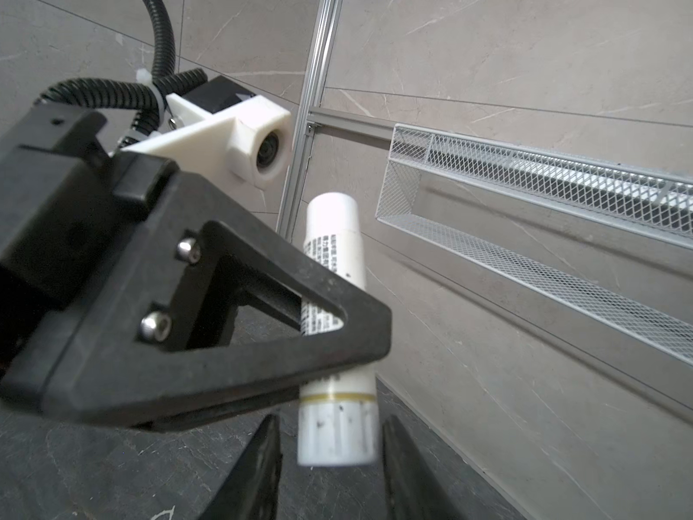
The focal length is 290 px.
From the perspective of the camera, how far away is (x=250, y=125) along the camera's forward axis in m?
0.130

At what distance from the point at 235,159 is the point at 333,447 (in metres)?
0.119

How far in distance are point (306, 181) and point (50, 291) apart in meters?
0.721

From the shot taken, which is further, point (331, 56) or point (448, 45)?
point (331, 56)

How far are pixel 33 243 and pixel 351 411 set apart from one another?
8.3 cm

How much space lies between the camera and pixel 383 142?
0.586 metres

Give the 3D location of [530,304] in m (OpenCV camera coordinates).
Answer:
(0.261, 0.060, 0.429)

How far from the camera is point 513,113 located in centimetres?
43.3

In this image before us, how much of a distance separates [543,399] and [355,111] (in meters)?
0.586

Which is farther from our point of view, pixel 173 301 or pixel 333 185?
pixel 333 185

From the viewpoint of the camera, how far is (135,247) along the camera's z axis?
7.4 cm

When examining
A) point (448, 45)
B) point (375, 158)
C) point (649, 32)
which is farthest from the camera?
point (375, 158)

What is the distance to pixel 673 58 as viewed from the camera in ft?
1.086

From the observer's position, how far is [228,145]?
0.132 meters

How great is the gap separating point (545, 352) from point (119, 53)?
76.9cm

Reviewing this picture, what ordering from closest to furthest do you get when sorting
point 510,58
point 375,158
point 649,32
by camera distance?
point 649,32 → point 510,58 → point 375,158

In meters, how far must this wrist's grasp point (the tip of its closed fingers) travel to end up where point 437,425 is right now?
0.512

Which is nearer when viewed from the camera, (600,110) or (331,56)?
(600,110)

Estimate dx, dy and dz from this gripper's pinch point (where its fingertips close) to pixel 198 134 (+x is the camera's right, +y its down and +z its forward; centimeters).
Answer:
(-5.6, -10.0, 2.5)

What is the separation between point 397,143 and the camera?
42.6cm

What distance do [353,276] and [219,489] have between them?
0.067 meters

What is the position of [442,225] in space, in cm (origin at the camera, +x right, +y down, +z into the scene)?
(15.7, -5.2, 49.2)

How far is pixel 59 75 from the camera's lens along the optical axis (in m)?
0.410

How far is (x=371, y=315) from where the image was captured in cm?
9.0

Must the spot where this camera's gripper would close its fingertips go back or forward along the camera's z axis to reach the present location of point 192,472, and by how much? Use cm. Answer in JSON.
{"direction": "forward", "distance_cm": 23.3}

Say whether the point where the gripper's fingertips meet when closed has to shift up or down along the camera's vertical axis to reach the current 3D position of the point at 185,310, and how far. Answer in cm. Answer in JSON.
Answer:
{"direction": "up", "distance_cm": 3.7}

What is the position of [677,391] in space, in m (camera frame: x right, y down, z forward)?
(0.363, 0.136, 0.340)
